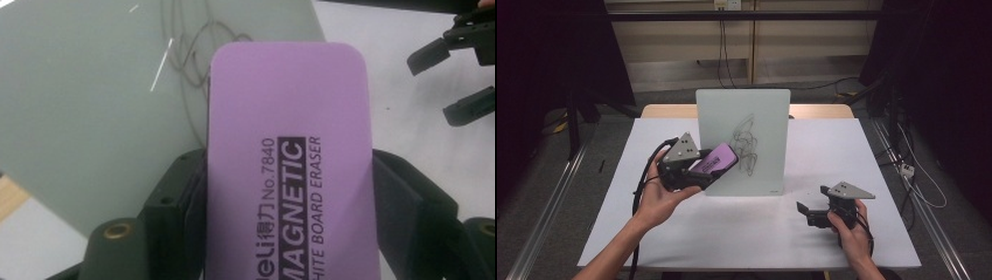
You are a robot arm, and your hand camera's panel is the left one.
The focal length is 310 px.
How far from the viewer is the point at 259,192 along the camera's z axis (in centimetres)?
7.9

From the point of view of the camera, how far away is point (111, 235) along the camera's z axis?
0.064 m

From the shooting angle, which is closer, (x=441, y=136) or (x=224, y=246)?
(x=224, y=246)

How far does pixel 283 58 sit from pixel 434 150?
0.937 feet

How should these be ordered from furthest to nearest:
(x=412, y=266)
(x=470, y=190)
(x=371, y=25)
(x=371, y=25) → (x=470, y=190) → (x=412, y=266)

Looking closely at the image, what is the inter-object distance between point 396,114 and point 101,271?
35.7cm

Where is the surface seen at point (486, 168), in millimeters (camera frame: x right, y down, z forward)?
(225, 26, 284)

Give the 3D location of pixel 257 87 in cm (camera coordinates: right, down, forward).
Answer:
(0.3, -1.4, 8.5)

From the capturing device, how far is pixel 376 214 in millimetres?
82

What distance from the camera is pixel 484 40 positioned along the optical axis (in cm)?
29.5

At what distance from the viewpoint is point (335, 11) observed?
0.526 m

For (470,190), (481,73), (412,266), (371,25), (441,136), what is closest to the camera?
(412,266)

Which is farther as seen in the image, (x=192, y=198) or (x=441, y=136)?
(x=441, y=136)

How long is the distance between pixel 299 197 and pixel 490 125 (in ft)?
1.115

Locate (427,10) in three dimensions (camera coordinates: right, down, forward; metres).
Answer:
(0.282, -0.202, 0.487)

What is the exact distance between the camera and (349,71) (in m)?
0.087

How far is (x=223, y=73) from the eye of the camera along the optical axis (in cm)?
8.7

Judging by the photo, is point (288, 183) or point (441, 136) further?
point (441, 136)

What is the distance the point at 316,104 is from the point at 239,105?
0.069 ft

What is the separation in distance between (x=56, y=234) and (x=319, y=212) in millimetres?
327

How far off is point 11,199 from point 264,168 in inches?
16.78

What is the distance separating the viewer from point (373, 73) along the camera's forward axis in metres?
0.406

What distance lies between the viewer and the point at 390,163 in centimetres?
8.1
